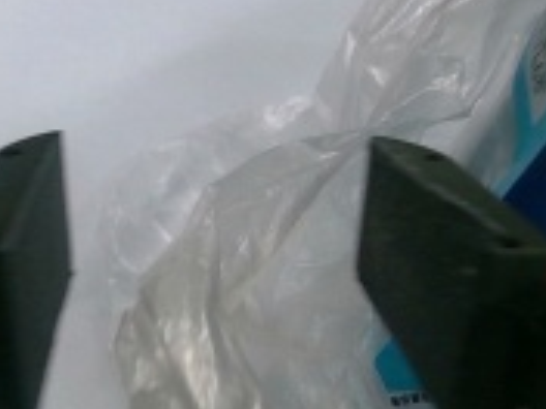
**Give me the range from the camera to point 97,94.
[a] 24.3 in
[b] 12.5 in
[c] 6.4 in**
[b]

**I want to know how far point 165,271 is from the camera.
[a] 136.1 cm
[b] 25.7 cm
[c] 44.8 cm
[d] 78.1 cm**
[b]

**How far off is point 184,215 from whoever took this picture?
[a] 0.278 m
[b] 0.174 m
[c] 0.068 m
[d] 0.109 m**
[a]

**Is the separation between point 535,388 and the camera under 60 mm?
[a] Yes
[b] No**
[b]

